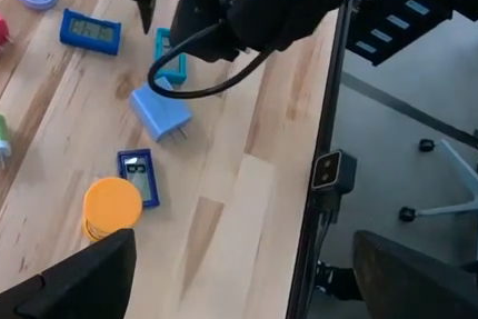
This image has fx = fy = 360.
**What's the camera depth reading for the blue rectangle at (106,29)?**
approximately 40.4 cm

**What's the end-to-end length of the blue rectangle at (106,29)?**
approximately 6.2 cm

